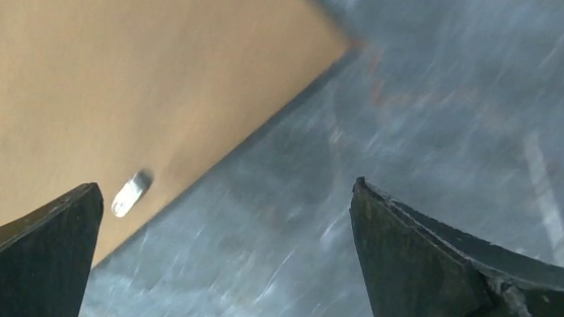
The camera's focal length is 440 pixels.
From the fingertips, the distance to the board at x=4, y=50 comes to 5 inches.
